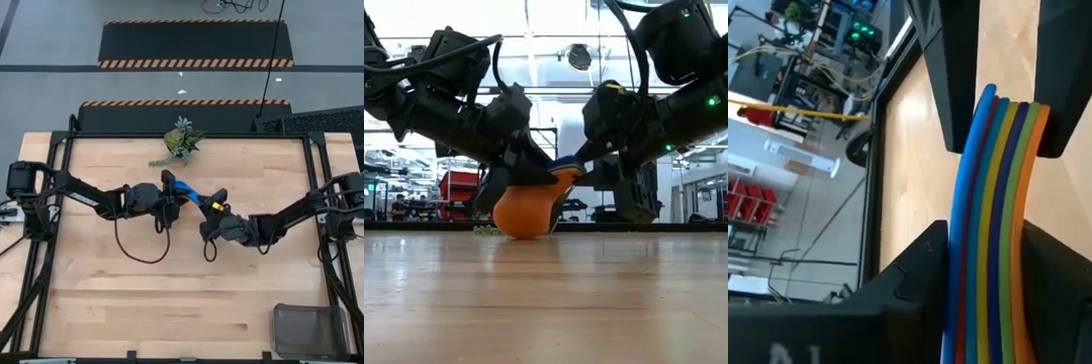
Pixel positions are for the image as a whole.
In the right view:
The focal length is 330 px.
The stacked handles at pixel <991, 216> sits 2.1 centimeters from the gripper's fingertips.
